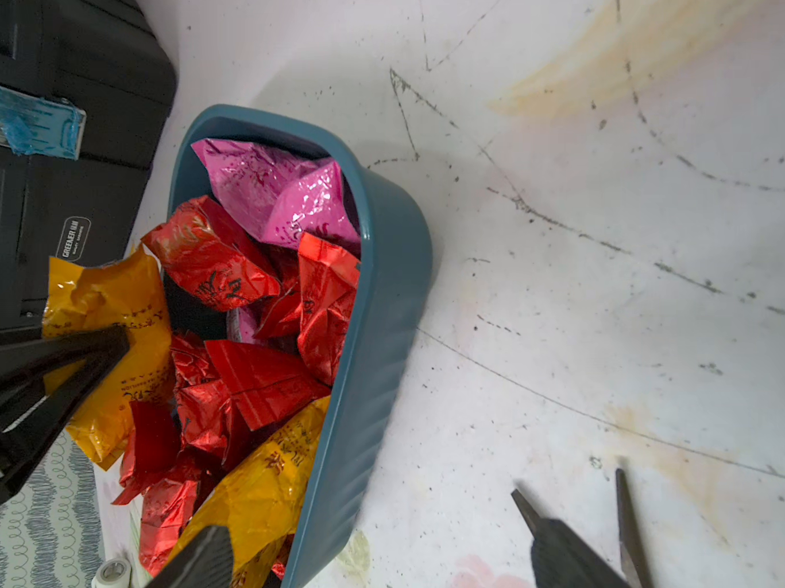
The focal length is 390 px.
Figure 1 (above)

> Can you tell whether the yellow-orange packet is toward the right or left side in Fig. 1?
Left.
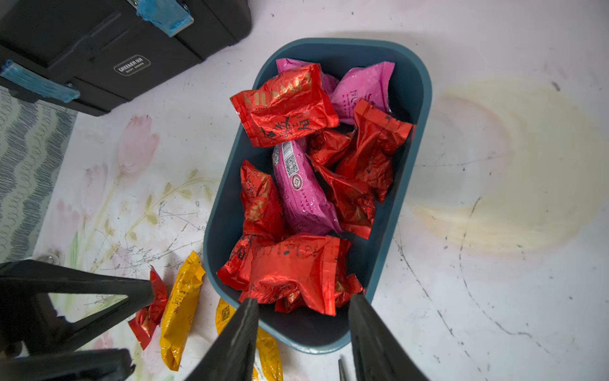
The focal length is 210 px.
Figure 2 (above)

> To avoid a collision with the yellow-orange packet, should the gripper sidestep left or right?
Right.
